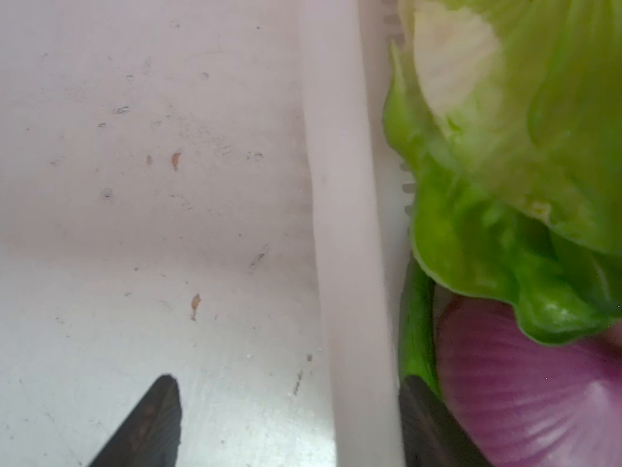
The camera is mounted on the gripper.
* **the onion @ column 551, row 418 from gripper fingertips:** 90 millimeters
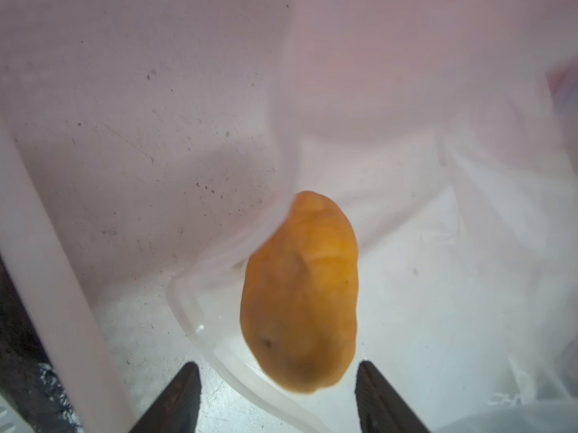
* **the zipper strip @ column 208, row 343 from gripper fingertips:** 112 millimeters
